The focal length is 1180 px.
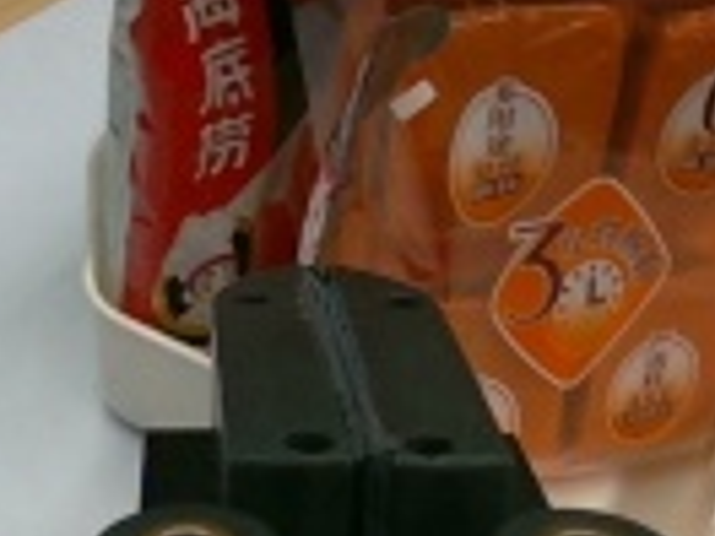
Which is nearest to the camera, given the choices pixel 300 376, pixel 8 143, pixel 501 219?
pixel 300 376

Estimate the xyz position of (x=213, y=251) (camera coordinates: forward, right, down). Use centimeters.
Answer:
(33.3, -4.1, -0.4)

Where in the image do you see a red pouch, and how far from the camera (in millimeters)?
[203, 73], 300 millimeters

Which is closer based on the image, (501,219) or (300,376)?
(300,376)

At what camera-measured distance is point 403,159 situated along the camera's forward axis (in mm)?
287

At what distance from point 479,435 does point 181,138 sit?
22.6 centimetres

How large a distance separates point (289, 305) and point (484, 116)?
0.578ft

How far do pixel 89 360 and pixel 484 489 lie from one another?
1.046 feet

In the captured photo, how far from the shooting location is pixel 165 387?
34.0 cm

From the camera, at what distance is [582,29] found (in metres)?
0.298

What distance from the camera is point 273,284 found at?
0.135m

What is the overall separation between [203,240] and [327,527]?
245mm

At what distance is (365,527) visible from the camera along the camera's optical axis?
0.089m

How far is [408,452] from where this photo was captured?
0.091 meters

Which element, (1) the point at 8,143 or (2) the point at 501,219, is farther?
(1) the point at 8,143

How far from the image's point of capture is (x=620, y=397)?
0.354 metres

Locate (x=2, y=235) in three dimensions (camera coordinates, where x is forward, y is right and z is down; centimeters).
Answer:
(43.8, -13.4, -1.2)

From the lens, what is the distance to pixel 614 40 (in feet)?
0.995
